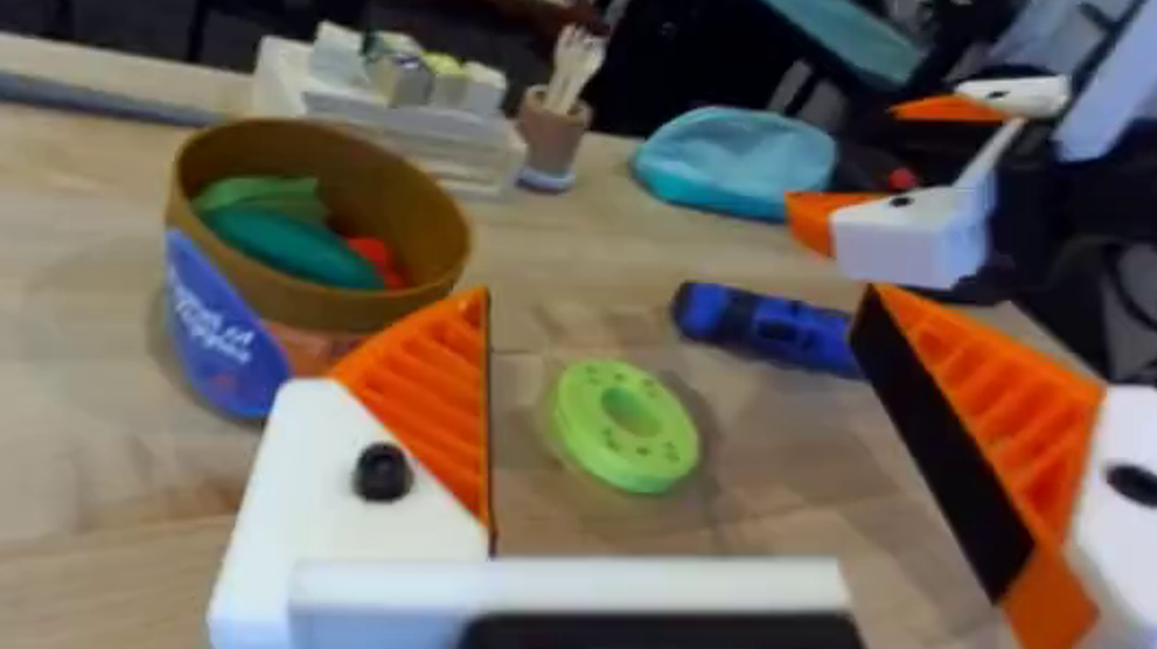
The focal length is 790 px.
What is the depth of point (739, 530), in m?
0.443
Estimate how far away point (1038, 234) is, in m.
0.352
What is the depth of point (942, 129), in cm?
45.1
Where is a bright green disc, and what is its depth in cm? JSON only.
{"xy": [622, 423], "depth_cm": 47.2}
